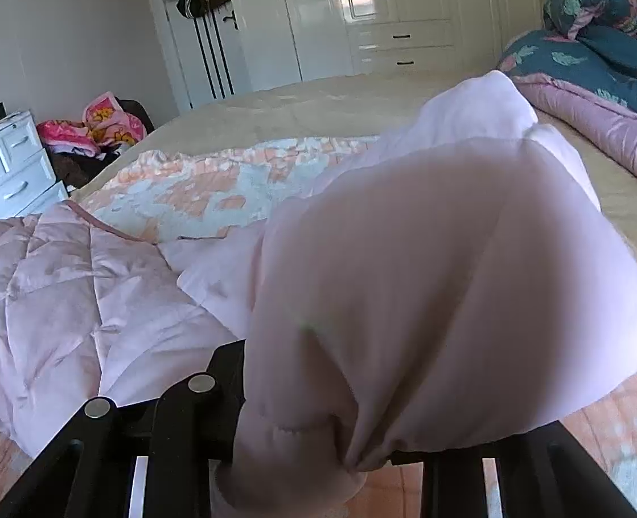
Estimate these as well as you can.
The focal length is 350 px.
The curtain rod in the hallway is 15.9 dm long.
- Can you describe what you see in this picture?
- Black gripper jaws hold a bunched pale pink quilt above a bed, with white cabinets and drawers in the background.
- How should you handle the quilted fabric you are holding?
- Grip it firmly and lift slowly, without snagging it.
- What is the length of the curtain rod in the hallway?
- The curtain rod in the hallway is 15.9 dm long.
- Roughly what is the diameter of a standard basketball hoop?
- About 45 cm (18 inches).
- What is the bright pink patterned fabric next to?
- It is next to the small white set of drawers on the left.
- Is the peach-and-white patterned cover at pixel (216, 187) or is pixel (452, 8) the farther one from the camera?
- pixel (452, 8)
